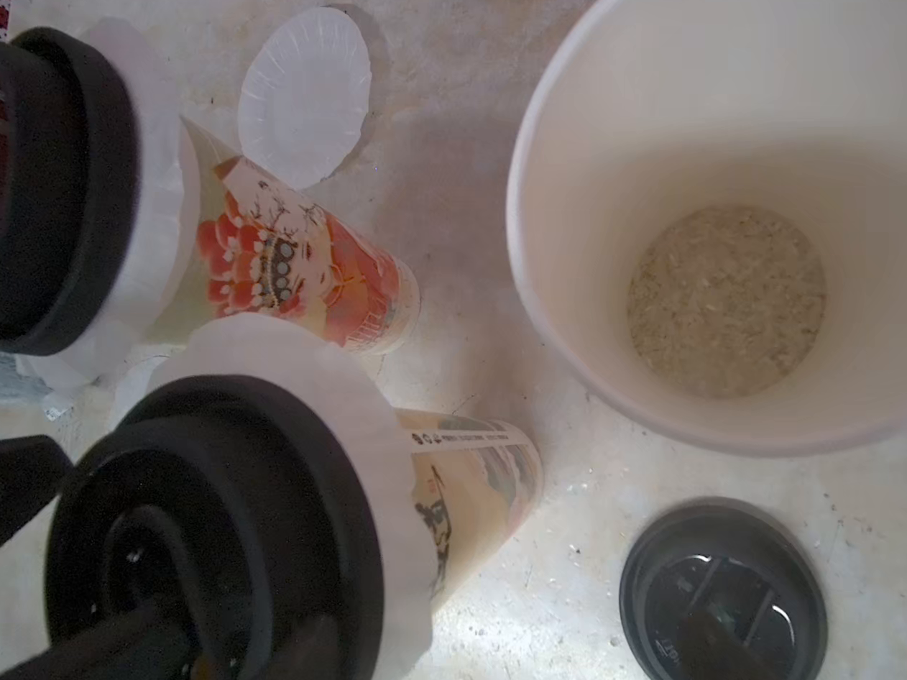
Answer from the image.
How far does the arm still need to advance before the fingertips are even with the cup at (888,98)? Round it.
5 centimetres
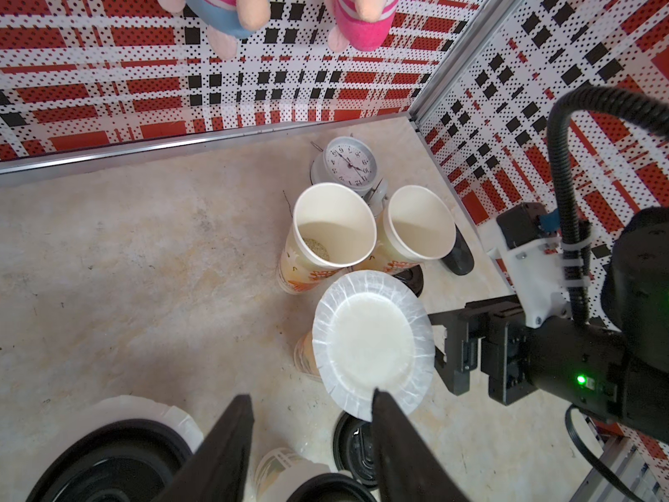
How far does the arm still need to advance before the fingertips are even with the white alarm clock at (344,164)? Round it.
43 centimetres
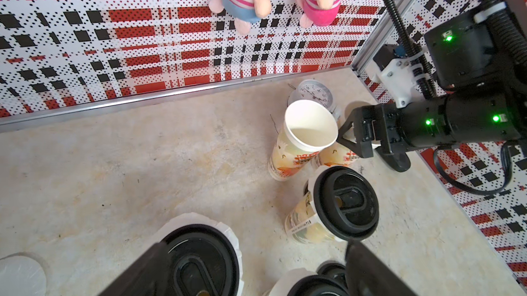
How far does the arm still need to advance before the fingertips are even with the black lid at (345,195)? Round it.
15 centimetres
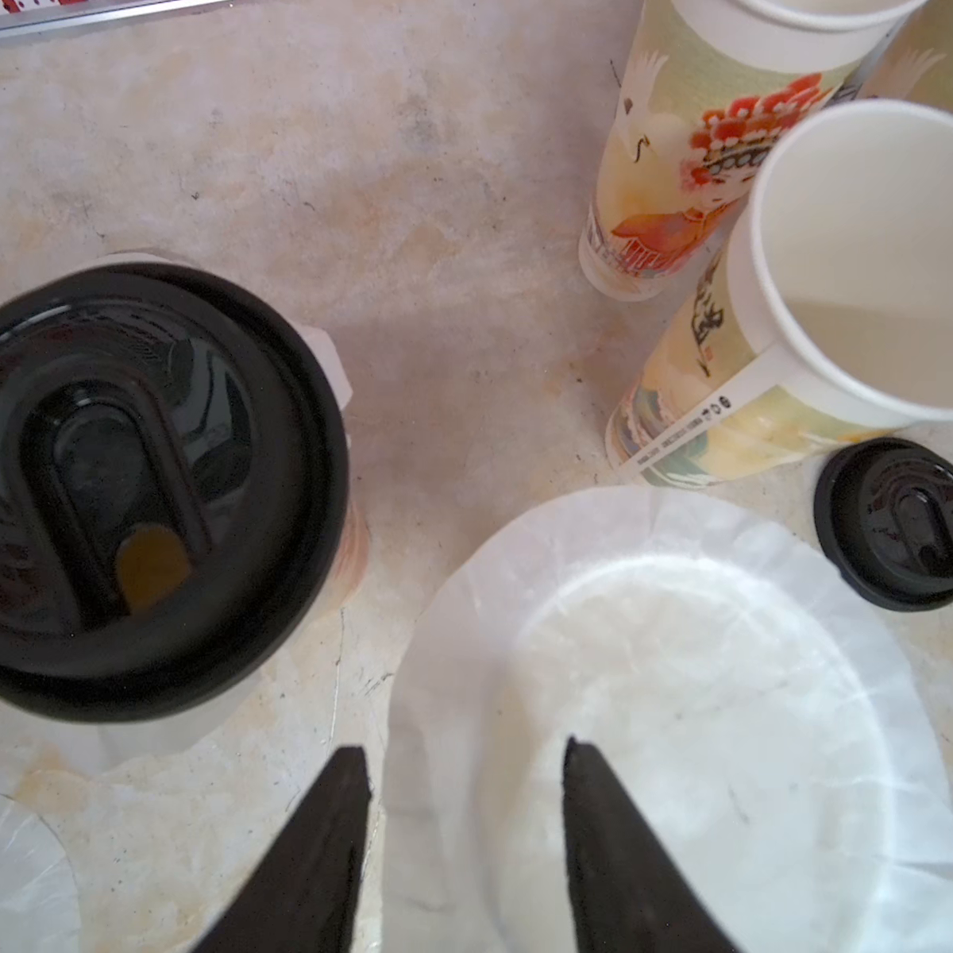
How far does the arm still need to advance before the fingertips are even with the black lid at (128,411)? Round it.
3 centimetres
